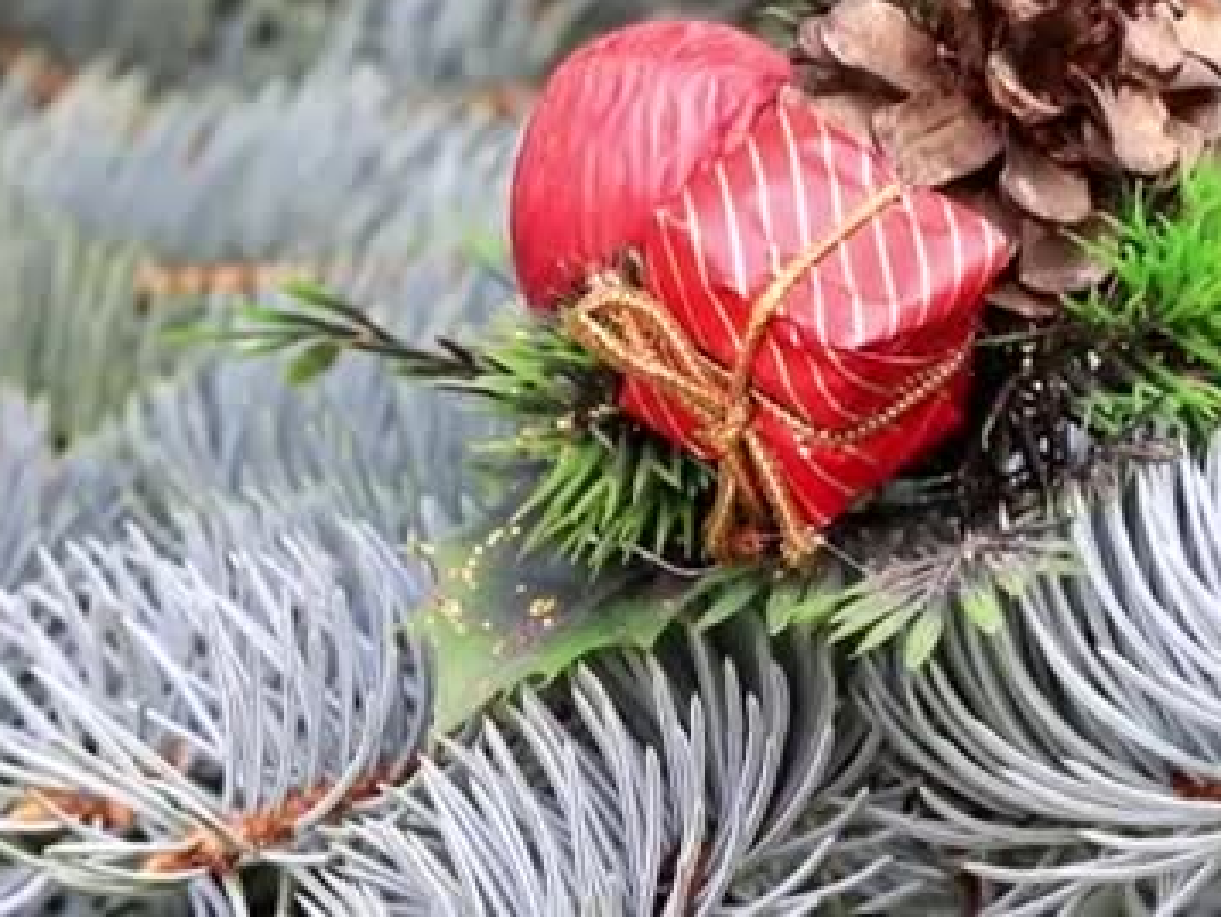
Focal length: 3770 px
The distance of the gold ribbon bow at (733, 391) from the red christmas ornament at (798, 326) is about 0.8cm.
The estimated distance from the pine cone at (1038, 66) to the red ball ornament at (627, 141) is 3.9cm.
The camera is separated from the pine cone at (1038, 66) by 35.3cm.
